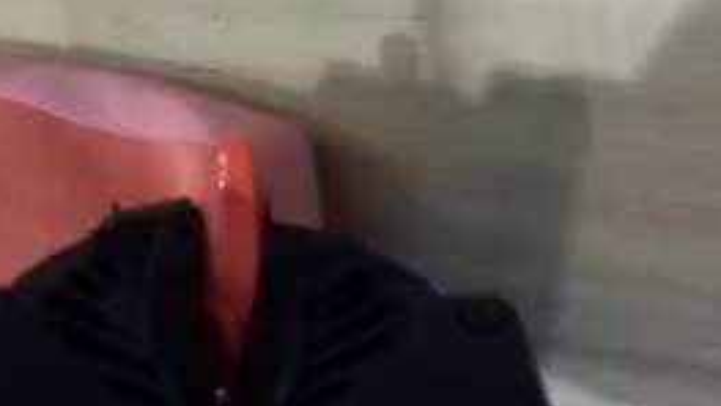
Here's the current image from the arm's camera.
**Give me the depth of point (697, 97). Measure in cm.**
20 centimeters

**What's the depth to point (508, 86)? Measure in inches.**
8 inches

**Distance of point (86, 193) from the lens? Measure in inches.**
9 inches

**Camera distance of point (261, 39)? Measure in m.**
0.23 meters

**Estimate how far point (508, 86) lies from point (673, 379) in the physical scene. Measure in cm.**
7 centimeters

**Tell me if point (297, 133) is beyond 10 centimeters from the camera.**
yes

